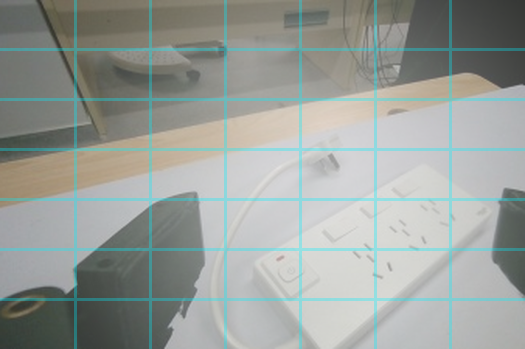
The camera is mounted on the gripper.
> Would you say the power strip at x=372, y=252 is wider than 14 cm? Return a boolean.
false
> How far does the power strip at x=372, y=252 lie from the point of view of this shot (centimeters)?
26.9
